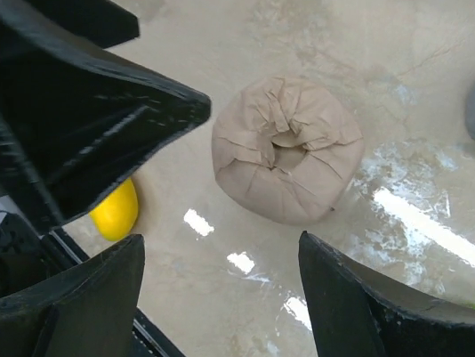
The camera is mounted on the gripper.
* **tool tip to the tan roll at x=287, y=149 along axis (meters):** 0.102
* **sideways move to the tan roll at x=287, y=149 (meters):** 0.047 right
